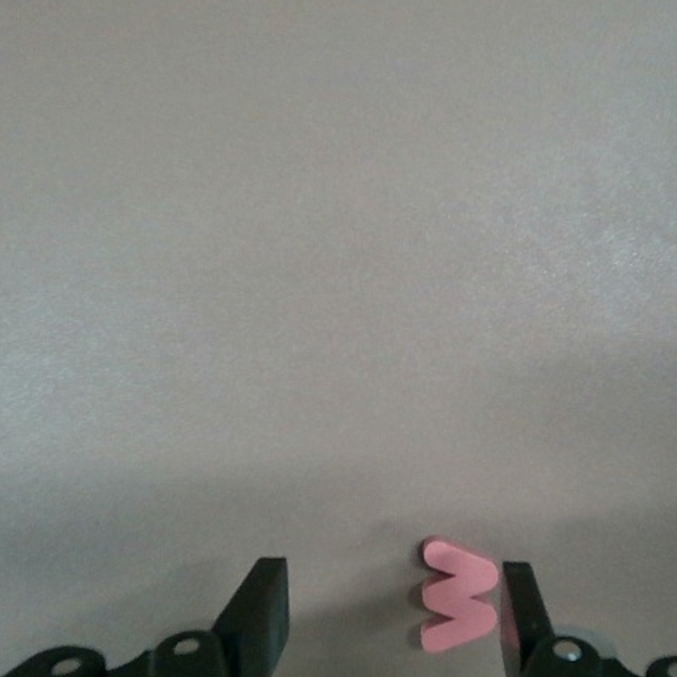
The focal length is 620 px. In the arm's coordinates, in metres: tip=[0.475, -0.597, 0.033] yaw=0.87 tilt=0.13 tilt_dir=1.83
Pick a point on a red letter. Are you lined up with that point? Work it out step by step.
Red letter: at (458, 596)
Spot straight below the gripper: (392, 566)
Offset right in the image ≈ 0.021 m
Offset up in the image ≈ -0.007 m
Image right, in the arm's axes = (cos(yaw), sin(yaw)) = (cos(0.87), sin(0.87)) = (0.645, 0.764)
Image up, in the arm's axes = (-sin(yaw), cos(yaw)) = (-0.764, 0.645)
Move = offset right * image right + offset up * image up = 0.021 * (0.645, 0.764) + (-0.007) * (-0.764, 0.645) = (0.019, 0.012) m
Target = tip + move = (0.475, -0.597) + (0.019, 0.012) = (0.494, -0.585) m
Distance to move = sqrt(0.019^2 + 0.012^2) = 0.022 m
Lined up (within 0.02 m)? 0.022 >= 0.02, so no
